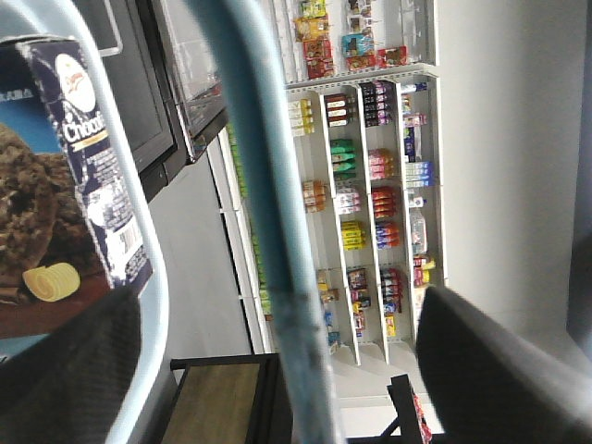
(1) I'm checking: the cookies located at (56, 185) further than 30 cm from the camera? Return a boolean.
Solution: false
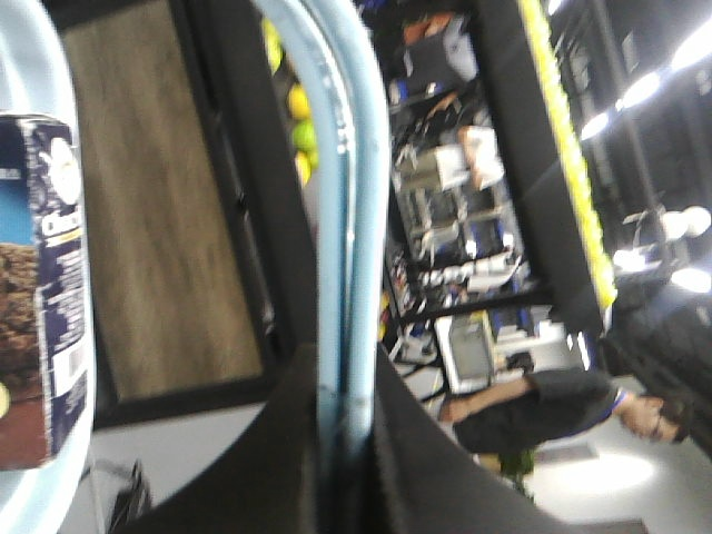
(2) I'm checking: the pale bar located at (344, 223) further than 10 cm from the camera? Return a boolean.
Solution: false
